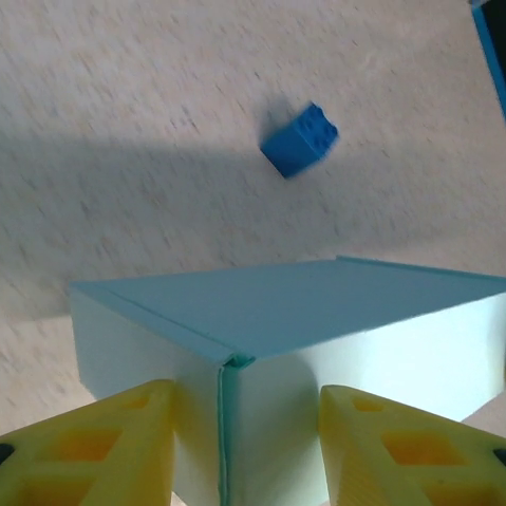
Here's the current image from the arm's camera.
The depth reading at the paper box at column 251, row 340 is 0.092 metres.
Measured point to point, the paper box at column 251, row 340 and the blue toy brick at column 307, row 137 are 0.209 metres apart.
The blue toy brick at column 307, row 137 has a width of 0.032 metres.
